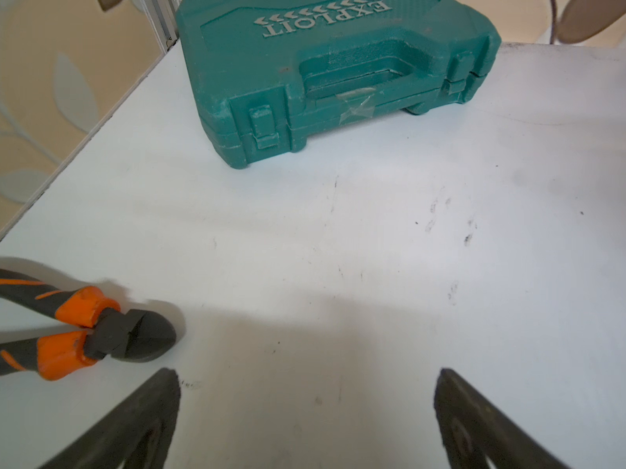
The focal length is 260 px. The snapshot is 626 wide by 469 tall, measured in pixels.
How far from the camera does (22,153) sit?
225mm

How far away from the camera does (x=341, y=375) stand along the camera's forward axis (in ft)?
0.437

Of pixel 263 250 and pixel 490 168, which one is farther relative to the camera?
pixel 490 168

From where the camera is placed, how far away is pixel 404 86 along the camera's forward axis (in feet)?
0.670

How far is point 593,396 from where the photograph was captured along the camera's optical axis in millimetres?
129

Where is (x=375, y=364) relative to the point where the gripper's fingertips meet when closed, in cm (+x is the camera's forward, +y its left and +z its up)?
(4.1, -3.4, -1.2)

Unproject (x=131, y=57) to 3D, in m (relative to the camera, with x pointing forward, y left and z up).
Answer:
(0.324, 0.230, 0.210)

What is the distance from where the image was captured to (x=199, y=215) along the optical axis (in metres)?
0.185

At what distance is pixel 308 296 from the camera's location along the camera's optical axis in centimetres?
15.4

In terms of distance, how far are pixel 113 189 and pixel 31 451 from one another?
6.08 inches

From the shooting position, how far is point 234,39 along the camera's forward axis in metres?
0.206

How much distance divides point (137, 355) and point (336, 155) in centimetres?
18.0

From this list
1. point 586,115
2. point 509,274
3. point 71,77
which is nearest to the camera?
point 509,274

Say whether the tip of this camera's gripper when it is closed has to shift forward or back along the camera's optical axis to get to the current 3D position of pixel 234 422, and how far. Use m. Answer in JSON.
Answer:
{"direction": "forward", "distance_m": 0.028}

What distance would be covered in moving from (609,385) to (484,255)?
0.251ft

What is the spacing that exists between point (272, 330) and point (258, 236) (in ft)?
0.195

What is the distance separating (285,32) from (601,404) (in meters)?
0.290

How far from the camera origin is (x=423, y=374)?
13.3 cm

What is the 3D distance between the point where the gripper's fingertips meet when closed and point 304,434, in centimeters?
4.5

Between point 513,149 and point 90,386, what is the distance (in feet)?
1.051

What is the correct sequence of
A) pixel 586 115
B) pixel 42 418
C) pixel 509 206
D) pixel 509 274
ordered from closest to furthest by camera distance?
pixel 42 418 → pixel 509 274 → pixel 509 206 → pixel 586 115

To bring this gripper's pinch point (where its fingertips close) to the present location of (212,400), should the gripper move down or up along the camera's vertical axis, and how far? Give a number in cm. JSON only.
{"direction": "down", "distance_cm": 2.6}

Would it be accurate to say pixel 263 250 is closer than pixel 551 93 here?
Yes

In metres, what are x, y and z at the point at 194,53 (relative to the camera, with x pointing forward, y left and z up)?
(0.196, 0.090, 0.129)

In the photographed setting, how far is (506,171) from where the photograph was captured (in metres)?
0.204

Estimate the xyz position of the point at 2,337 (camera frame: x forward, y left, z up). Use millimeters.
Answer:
(140, 173, -54)

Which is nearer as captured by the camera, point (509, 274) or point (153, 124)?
point (509, 274)
